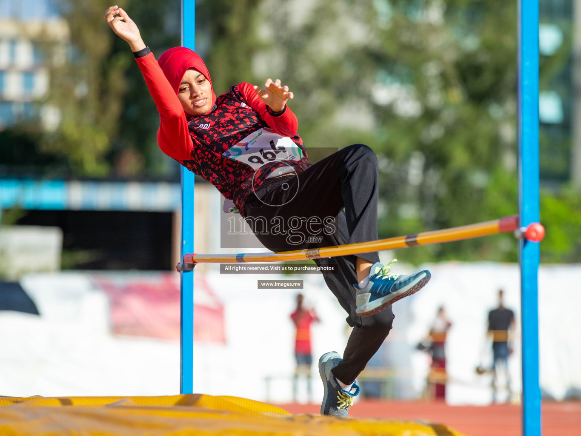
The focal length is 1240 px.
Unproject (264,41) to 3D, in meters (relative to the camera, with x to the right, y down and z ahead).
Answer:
(-0.68, -4.63, 32.56)

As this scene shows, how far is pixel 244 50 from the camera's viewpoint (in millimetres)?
32209

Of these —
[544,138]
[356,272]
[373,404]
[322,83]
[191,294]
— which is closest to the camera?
[356,272]

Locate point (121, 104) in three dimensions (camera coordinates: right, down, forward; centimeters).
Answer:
(-449, -303, 3290)

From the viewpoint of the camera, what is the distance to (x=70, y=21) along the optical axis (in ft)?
105

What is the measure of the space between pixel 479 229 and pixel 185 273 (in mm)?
2814

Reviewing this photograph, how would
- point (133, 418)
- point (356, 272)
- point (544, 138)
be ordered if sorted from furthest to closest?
1. point (544, 138)
2. point (356, 272)
3. point (133, 418)

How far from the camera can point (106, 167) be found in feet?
107

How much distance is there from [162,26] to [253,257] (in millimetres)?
28953

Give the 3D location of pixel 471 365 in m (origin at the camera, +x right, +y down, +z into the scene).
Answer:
(2.10, 1.71, 14.42)

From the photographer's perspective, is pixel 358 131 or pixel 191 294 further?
pixel 358 131

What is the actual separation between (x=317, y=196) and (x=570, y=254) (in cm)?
3077

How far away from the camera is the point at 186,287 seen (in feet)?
18.7

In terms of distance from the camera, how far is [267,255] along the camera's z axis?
4605 mm

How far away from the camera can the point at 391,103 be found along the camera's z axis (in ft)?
112

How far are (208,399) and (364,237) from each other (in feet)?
3.21

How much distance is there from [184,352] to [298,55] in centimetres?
2779

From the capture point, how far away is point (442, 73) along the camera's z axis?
33.3m

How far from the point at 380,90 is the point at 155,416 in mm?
31746

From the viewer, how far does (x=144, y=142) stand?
33466 millimetres

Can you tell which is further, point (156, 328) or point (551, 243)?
point (551, 243)

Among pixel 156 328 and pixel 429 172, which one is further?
pixel 429 172

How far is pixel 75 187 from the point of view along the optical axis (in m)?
24.9
